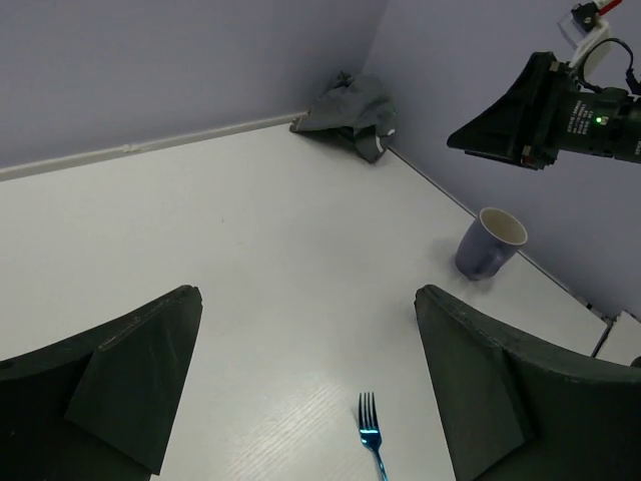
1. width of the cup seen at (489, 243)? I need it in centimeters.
7.6
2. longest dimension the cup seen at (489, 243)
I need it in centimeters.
12.3
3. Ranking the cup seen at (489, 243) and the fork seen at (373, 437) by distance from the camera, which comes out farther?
cup
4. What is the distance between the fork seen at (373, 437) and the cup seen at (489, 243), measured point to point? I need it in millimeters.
335
